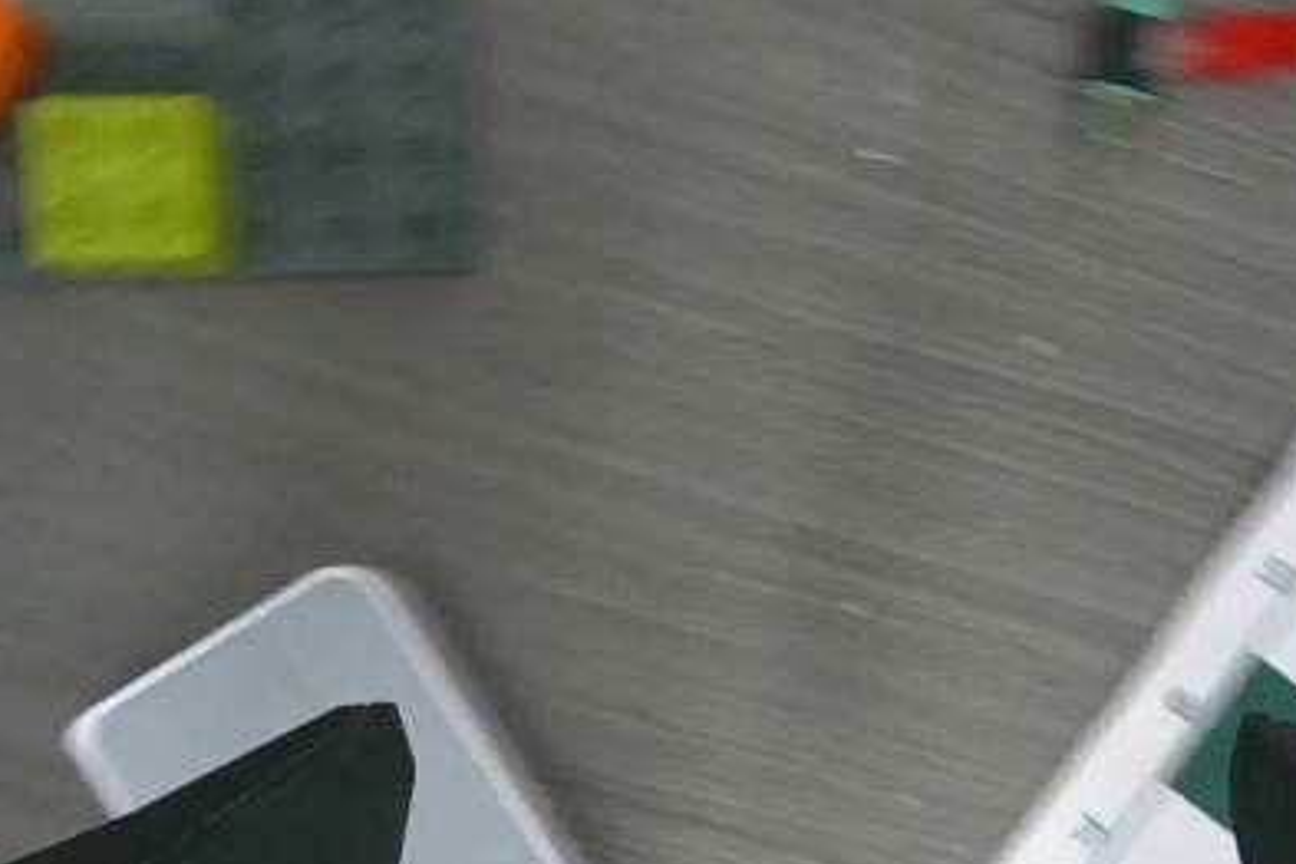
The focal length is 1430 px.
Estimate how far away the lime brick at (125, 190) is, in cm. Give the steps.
Physical span ~ 3.6 cm
Endpoints: (125, 93), (125, 275)
Span in the image = 275 - 93 = 182 px
Distance = focal length * physical span / span in the image = 1430 * 3.6 / 182 = 28.3 cm
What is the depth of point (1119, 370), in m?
0.329
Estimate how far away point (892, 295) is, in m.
0.324
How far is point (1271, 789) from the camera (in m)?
0.137
